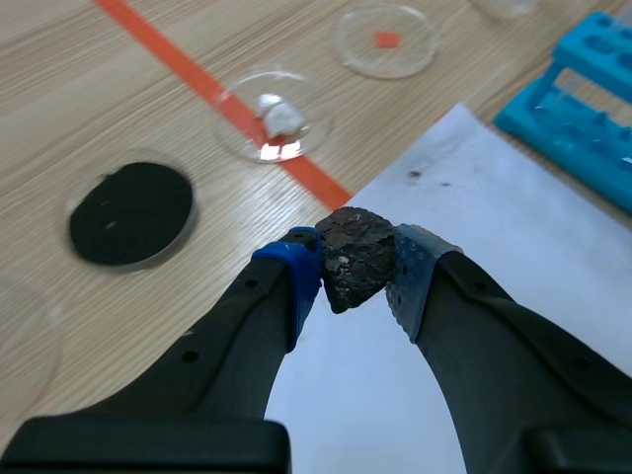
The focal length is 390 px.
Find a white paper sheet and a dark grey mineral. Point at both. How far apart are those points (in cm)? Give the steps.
White paper sheet: at (358, 402), depth: about 20.8 cm
Dark grey mineral: at (358, 239), depth: about 13.6 cm
Gap across the image: about 8.7 cm
Depth gap = 20.8 - 13.6 = 7.2 cm
Straight-line distance = sqrt(gap across the image^2 + depth gap^2) = sqrt(8.7^2 + 7.2^2) = 11.3 cm
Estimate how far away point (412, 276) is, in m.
0.126
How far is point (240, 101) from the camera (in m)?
0.300
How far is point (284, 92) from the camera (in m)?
0.306
